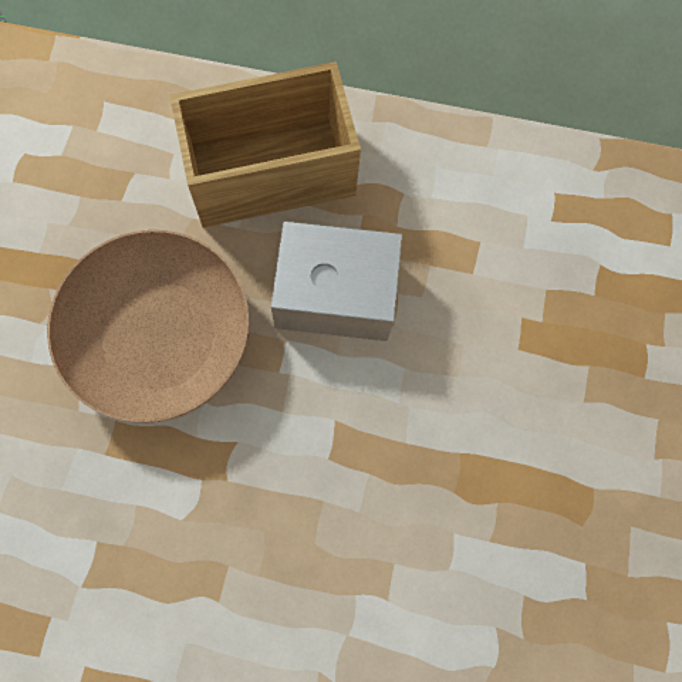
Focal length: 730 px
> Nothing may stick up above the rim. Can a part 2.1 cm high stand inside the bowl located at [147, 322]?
Yes
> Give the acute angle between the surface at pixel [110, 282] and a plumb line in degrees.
About 56°
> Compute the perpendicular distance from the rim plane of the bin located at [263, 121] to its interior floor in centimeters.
About 5.7 cm
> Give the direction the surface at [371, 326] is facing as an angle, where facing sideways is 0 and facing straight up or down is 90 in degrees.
About 1°
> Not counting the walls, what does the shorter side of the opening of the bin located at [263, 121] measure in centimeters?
About 5.6 cm
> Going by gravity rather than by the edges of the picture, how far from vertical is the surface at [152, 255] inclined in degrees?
About 47°
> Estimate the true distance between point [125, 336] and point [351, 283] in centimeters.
About 15.6 cm
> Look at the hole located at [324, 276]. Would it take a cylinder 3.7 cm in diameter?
No
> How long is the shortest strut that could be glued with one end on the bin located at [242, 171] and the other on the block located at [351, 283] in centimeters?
About 2.9 cm
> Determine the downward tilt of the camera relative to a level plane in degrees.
About 74°
